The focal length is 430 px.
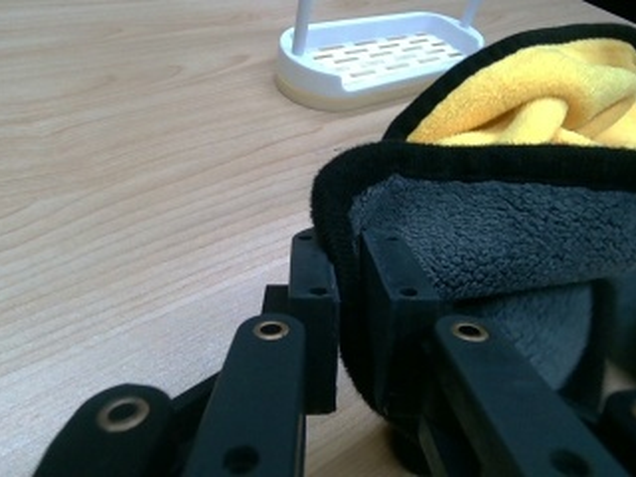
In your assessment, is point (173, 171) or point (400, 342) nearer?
point (400, 342)

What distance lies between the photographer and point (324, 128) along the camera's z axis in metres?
0.26

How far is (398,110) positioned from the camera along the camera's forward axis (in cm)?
28.7

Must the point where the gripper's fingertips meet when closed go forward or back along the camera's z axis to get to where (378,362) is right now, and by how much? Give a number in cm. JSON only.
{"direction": "back", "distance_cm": 3.2}

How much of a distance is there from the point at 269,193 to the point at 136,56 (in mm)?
154

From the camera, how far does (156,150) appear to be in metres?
0.22

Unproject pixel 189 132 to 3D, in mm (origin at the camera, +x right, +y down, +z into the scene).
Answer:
(-71, -59, 236)

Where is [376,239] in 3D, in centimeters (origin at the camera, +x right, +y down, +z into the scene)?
(1.3, 0.0, 9.7)

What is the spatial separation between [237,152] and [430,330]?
0.589ft

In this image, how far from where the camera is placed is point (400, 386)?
7.9cm

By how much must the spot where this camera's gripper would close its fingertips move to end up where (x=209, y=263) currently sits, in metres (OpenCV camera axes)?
(-0.051, 0.003, 0.066)

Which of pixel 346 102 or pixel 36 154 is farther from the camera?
pixel 346 102

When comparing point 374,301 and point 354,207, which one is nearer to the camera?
point 374,301

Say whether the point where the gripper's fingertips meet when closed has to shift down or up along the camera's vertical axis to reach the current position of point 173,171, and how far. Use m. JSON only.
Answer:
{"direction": "up", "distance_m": 0.041}

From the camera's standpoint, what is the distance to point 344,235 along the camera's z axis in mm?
99

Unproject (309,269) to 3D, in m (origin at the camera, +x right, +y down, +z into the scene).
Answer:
(-0.002, 0.006, 0.088)

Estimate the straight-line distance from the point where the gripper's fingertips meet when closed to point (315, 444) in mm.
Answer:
65

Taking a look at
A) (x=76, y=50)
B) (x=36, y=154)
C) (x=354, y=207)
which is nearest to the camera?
(x=354, y=207)

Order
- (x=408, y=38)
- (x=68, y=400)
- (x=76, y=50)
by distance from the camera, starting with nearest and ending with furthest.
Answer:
(x=68, y=400) → (x=76, y=50) → (x=408, y=38)

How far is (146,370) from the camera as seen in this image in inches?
5.73

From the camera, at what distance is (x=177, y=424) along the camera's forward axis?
6.0cm

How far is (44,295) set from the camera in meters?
0.16

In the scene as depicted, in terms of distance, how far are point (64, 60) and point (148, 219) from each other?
15.3 cm

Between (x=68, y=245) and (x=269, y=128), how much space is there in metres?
0.13

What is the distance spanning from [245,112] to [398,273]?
20.1cm

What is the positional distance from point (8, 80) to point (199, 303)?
191mm

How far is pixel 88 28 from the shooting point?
296mm
